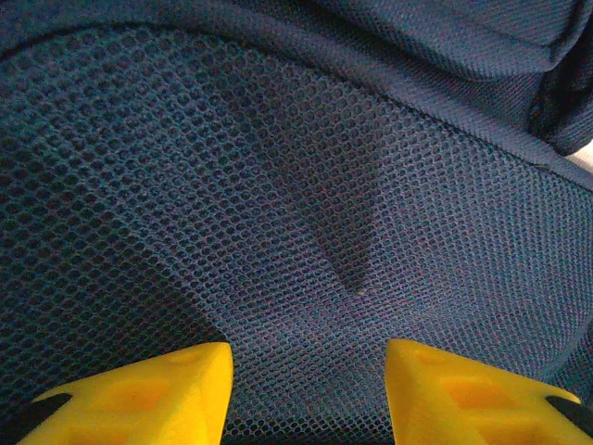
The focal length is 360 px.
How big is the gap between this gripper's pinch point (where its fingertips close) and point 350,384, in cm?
2.6

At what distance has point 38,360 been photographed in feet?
0.255

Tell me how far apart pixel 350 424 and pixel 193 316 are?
0.207 ft

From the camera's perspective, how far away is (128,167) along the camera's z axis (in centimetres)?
7.8

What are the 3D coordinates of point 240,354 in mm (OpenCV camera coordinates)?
(-14, 34, 94)

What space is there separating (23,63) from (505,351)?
158 mm

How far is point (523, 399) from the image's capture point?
6.2 centimetres

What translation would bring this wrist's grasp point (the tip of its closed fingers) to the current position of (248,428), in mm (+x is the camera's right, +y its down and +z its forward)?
(-14, 21, 4)

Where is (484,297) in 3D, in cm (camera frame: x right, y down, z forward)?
(6.3, 2.5, 11.9)

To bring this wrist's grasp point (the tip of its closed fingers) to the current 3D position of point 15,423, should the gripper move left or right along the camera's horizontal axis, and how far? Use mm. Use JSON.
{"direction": "left", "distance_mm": 45}

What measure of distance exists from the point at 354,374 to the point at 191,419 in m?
0.057

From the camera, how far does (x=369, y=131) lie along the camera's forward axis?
0.092m

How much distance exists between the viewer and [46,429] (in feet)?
0.178

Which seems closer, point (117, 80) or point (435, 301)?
point (117, 80)

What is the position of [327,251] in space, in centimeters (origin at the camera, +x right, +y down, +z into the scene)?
(0.9, 0.8, 9.9)

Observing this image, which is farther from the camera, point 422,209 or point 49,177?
point 422,209

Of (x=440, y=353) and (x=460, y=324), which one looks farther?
(x=460, y=324)

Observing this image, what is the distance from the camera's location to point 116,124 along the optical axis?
0.074 m

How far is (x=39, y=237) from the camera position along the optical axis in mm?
72

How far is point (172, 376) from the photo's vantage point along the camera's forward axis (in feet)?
0.232

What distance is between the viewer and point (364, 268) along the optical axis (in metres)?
0.103

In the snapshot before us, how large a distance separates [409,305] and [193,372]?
0.222 feet

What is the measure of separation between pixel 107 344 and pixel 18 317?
1.8 cm

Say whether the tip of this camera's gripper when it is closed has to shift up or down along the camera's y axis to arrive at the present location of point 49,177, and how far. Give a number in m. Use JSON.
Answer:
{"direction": "up", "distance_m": 0.043}

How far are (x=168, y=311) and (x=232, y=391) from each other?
0.030 m
